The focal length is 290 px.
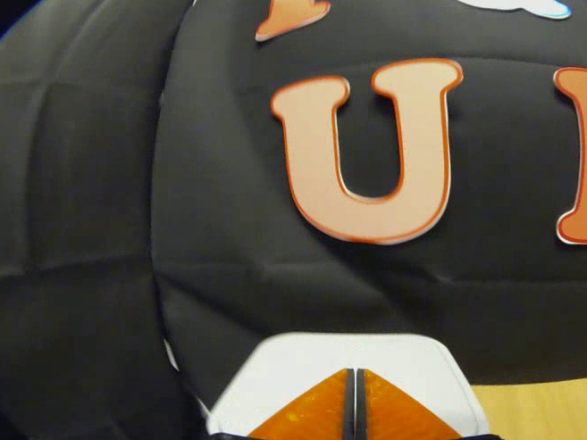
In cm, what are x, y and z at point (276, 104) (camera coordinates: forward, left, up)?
(55.4, 4.5, 27.1)

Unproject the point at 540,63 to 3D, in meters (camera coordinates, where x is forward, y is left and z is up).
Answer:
(0.277, -0.392, 0.323)

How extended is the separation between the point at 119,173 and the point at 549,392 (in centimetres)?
113.8

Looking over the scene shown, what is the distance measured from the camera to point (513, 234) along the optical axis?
0.360 metres

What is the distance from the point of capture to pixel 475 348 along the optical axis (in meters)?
0.429

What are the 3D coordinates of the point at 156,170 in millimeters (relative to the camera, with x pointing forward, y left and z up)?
(646, 344, 140)

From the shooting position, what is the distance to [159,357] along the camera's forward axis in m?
0.588

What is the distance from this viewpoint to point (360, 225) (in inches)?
19.68

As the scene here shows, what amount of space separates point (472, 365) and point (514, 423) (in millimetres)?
195

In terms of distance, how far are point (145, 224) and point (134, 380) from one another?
0.428 m

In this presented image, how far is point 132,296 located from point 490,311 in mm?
756

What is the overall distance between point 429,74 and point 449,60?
0.211 ft

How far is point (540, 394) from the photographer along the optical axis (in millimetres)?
335

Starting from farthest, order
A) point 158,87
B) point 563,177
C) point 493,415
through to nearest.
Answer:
1. point 158,87
2. point 493,415
3. point 563,177

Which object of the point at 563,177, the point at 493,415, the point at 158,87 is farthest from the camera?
the point at 158,87

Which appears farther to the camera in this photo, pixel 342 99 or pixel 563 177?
pixel 342 99

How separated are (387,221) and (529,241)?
25.2cm

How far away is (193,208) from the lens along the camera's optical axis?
624 mm

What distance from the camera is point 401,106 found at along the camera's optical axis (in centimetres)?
41.7

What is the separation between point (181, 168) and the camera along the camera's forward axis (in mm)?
628

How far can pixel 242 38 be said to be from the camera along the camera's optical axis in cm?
59.6

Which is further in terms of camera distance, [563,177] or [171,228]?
[171,228]

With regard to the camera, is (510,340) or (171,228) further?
(171,228)
